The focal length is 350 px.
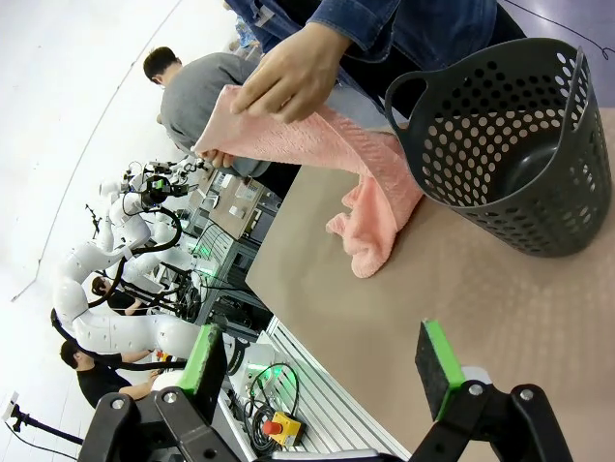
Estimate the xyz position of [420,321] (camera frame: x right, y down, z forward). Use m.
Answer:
(0.185, 0.147, 0.540)

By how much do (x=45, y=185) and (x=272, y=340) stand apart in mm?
3261

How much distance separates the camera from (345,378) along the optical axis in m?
0.61

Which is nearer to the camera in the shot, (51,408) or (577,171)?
(577,171)

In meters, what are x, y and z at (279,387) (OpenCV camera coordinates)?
(-0.087, 0.491, 1.021)

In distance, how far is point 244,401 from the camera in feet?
3.63

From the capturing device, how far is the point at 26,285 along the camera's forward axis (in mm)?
2943

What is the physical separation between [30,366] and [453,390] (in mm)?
4208

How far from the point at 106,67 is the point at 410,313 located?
3.83 metres

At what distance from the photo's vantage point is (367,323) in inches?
25.12

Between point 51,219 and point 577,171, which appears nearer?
point 577,171

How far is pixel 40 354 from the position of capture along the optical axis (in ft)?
9.14

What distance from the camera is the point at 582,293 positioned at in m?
0.33

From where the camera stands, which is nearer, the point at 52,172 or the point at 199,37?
the point at 52,172

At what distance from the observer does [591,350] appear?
29.1 cm

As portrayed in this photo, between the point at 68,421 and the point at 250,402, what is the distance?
3453 millimetres

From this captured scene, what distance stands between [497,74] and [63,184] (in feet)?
12.66

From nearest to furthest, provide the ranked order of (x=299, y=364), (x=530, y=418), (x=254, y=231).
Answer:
(x=530, y=418), (x=299, y=364), (x=254, y=231)

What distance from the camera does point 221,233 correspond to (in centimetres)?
194.0

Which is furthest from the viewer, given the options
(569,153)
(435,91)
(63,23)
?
(63,23)

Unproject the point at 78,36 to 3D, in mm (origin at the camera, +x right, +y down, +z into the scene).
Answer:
(-2448, -2101, 2756)

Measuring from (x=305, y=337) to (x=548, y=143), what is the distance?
637 mm

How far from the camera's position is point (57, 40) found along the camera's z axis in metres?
2.65
